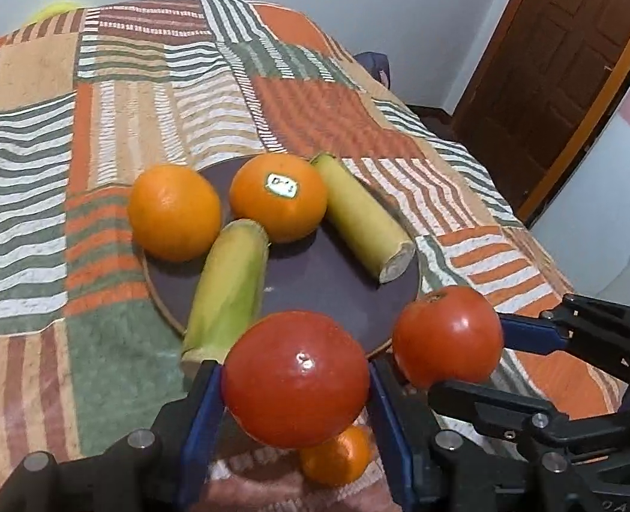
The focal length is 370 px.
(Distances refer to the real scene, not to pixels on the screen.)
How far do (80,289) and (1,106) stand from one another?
294mm

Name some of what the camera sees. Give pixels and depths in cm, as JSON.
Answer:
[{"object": "tomato", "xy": [296, 378], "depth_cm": 9.4}, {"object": "brown door", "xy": [572, 39], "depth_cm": 130.4}]

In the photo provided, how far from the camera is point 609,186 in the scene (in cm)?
93.9

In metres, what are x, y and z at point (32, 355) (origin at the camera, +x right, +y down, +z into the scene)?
(-0.166, 0.056, 0.165)

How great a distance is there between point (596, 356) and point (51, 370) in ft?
0.965

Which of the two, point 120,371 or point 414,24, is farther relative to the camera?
point 414,24

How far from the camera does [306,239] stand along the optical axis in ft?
0.900

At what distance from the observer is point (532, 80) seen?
5.211 feet

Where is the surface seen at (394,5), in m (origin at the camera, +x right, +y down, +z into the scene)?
(0.381, -1.168, 1.401)

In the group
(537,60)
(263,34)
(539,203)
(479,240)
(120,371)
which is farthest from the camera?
(537,60)

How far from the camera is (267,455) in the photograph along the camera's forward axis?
16.5 cm

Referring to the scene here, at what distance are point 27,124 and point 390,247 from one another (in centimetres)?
38.0

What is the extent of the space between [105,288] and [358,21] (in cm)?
163.9

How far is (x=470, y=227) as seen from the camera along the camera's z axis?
1.149 ft

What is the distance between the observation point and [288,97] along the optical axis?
42.6 cm

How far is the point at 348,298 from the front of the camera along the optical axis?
248 mm

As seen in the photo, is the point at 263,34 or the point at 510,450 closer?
the point at 510,450

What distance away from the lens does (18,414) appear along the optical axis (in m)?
0.135
